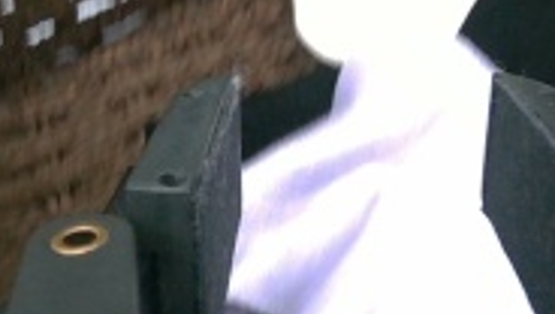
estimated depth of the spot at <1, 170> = 19.6 cm
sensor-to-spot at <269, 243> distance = 14.9 cm
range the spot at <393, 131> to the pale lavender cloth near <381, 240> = 2.5 cm
